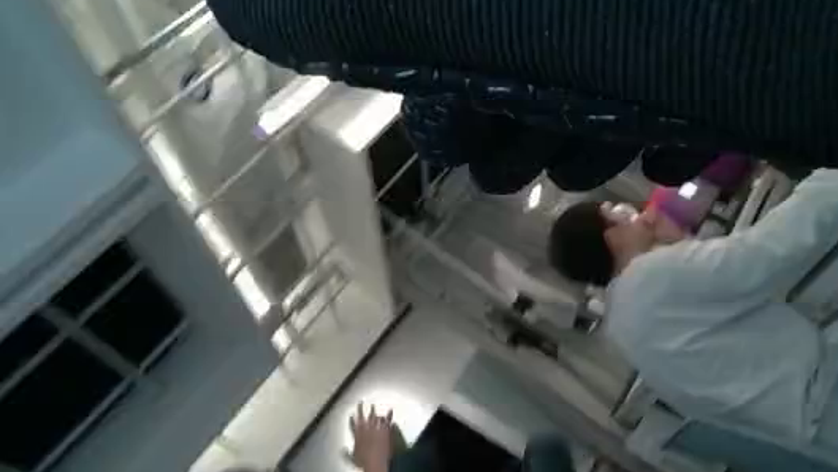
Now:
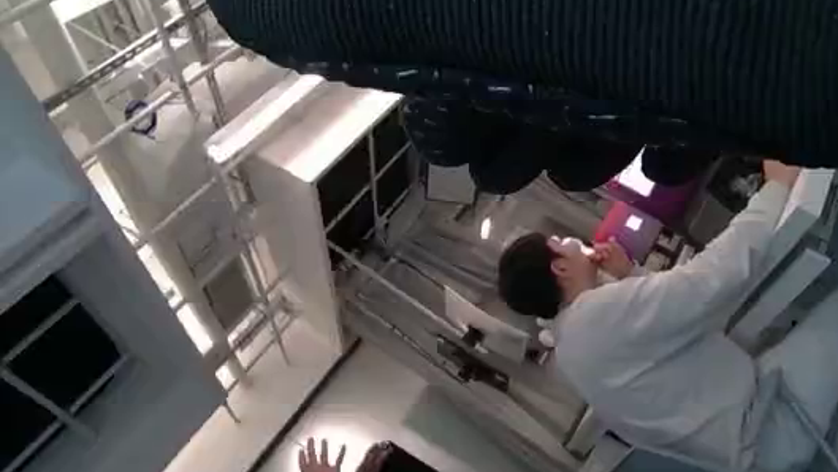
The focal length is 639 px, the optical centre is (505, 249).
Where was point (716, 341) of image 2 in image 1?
[777, 309]
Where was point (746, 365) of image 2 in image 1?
[811, 334]
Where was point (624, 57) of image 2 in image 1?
on the gripper
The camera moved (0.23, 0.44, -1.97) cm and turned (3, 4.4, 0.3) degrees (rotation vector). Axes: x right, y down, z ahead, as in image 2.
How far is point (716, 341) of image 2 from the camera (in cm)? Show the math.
In image 1: (777, 309)
Lens distortion: small
Without the rotation = (777, 309) rotated by (-3, -4.4, -0.3) degrees = (723, 339)
Parallax in x = 723 - 716 = 7 px, too small to triangulate
Depth by eye ≈ 111.3 cm
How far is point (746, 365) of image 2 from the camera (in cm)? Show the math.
In image 1: (811, 334)
Lens distortion: small
Without the rotation = (811, 334) rotated by (-3, -4.4, -0.3) degrees = (755, 364)
Parallax in x = 755 - 746 = 9 px, too small to triangulate
Depth by eye ≈ 114.0 cm
